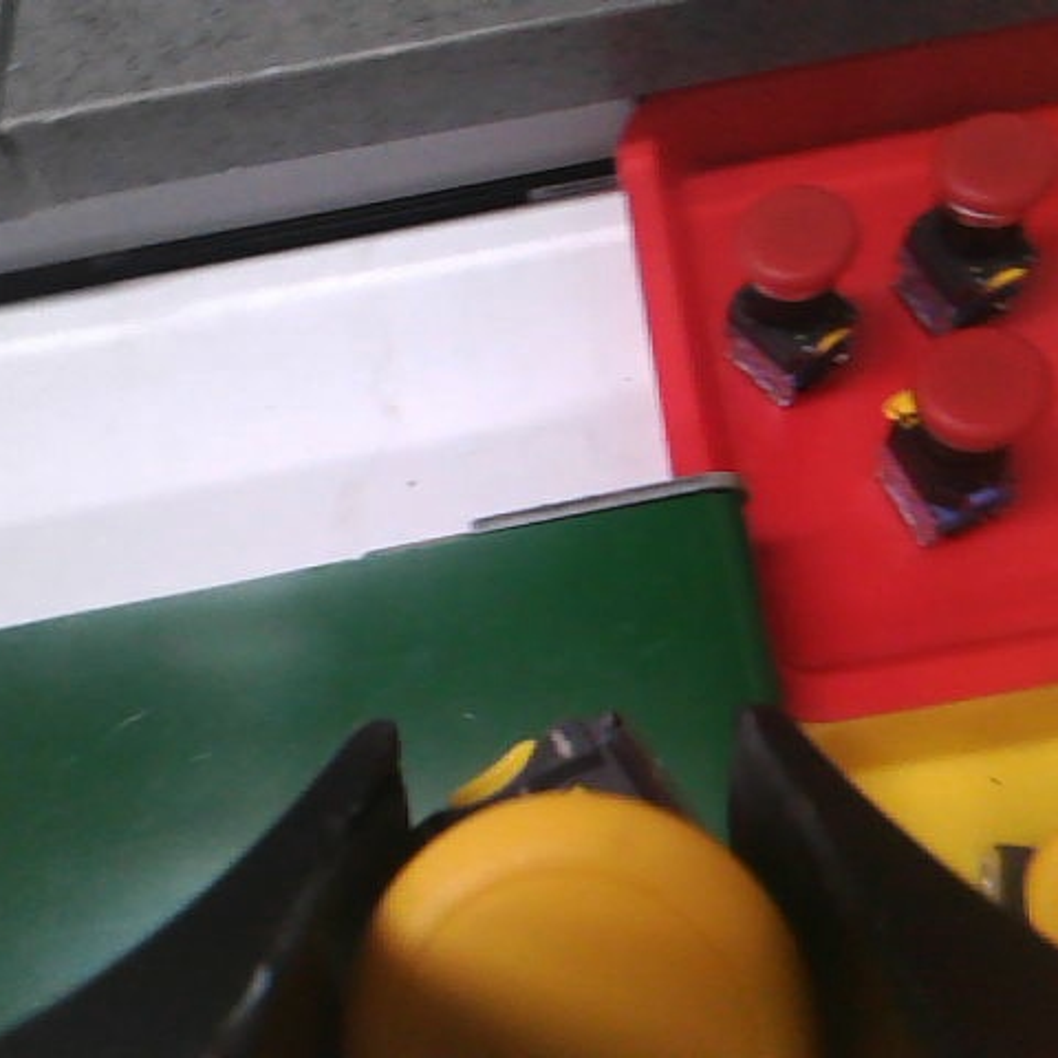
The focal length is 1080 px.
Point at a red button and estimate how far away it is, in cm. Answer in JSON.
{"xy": [801, 230], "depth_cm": 33.0}
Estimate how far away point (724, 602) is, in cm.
29.5
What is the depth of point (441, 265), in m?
0.440
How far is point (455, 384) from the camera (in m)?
0.417
